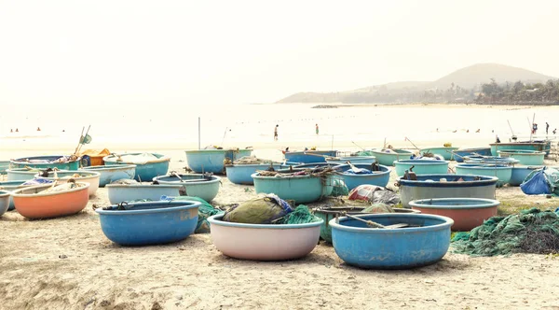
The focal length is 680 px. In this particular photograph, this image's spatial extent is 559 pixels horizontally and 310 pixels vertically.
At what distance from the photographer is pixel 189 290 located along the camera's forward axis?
727 centimetres

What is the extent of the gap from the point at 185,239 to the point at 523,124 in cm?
6589

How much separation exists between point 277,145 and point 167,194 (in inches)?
1149

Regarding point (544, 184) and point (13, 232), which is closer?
point (13, 232)

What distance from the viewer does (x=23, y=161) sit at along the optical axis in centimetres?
1986

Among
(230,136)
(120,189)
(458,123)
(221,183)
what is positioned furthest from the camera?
(458,123)

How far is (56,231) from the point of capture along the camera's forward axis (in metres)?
11.7

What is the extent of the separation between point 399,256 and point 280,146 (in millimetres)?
33698

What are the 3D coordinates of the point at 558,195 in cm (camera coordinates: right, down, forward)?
(650, 94, 1580)

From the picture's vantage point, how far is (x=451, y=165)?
2444 centimetres

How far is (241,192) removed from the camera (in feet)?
56.5

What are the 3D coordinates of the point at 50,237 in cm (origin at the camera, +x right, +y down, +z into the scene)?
(-373, 134, 1105)

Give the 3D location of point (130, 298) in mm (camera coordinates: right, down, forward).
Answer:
(-1593, 1533, 7270)

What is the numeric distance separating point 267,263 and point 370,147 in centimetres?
3119

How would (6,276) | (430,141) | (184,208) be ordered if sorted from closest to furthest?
(6,276) < (184,208) < (430,141)

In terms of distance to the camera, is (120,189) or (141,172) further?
(141,172)

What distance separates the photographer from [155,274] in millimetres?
8117

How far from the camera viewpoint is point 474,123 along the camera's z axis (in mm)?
75812

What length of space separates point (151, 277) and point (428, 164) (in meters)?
11.5

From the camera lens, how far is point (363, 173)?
675 inches

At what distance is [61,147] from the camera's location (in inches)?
1667

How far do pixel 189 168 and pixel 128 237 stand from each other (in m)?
12.0

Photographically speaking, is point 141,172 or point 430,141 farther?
point 430,141
